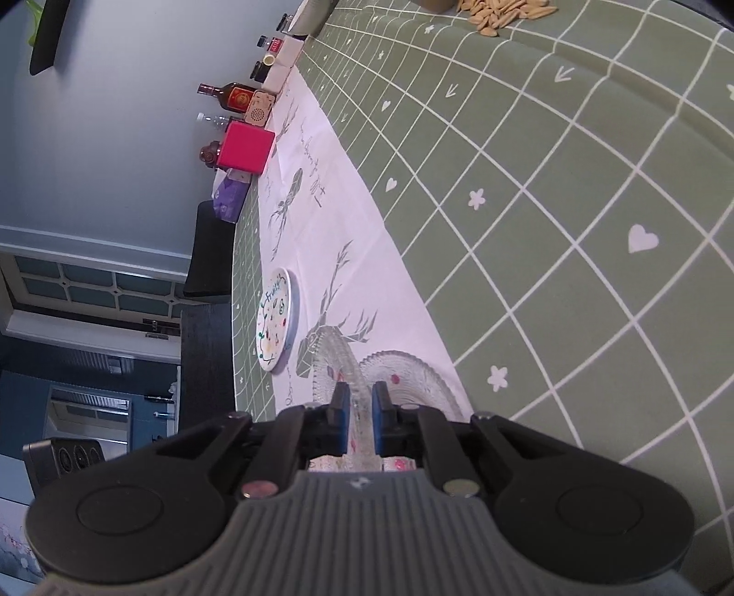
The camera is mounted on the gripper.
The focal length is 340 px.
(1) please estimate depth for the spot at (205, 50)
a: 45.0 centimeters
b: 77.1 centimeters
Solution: b: 77.1 centimeters
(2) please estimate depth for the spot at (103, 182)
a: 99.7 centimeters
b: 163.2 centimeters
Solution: a: 99.7 centimeters
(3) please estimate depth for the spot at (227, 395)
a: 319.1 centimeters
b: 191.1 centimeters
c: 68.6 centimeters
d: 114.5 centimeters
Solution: c: 68.6 centimeters
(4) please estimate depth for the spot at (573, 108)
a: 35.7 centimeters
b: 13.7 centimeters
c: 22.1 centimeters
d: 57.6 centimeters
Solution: b: 13.7 centimeters
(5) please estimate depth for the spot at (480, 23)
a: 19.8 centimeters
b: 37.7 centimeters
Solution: a: 19.8 centimeters
